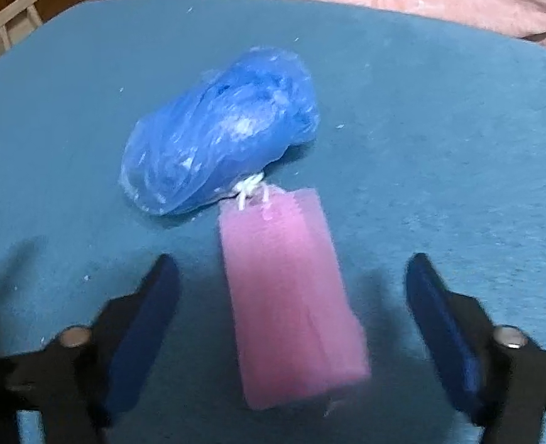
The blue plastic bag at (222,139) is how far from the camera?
14.6 centimetres

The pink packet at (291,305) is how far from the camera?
12.4 centimetres

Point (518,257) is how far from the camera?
14.2 centimetres

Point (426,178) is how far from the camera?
17.2 centimetres

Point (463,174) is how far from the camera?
17.2 centimetres

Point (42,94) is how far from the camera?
25.4 centimetres

